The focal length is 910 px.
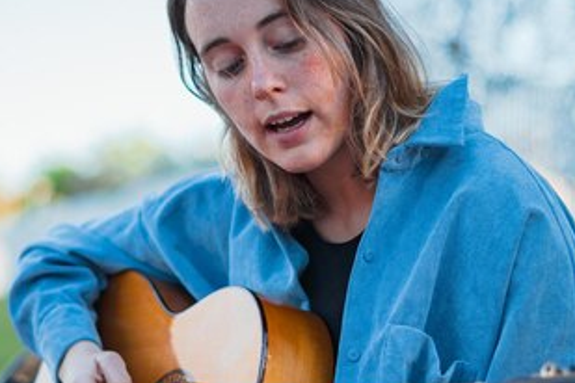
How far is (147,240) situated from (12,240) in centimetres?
2586

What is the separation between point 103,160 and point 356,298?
71082 mm

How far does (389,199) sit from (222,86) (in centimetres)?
52

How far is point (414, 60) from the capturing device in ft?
7.43

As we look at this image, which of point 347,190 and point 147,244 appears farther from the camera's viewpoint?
point 147,244

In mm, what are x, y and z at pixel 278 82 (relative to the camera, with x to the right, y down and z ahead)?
(-23, -249, 2095)

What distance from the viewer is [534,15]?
19.3 metres

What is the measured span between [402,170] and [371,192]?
244 millimetres

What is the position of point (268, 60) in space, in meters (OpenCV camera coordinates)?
(-0.04, -0.31, 2.13)

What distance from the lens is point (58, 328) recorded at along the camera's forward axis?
8.64 ft

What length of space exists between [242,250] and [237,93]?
1.57ft

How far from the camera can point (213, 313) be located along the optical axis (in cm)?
228

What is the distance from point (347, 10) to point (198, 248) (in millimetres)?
955

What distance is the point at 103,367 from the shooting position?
238 centimetres

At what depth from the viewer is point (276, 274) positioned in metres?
2.27

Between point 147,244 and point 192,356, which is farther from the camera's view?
point 147,244

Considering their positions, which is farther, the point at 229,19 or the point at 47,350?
the point at 47,350

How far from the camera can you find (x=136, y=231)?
2.90 metres

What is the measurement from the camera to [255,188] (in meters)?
2.45

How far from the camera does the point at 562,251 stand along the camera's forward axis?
176 centimetres

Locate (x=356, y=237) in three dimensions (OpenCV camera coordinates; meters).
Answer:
(0.17, 0.11, 2.27)
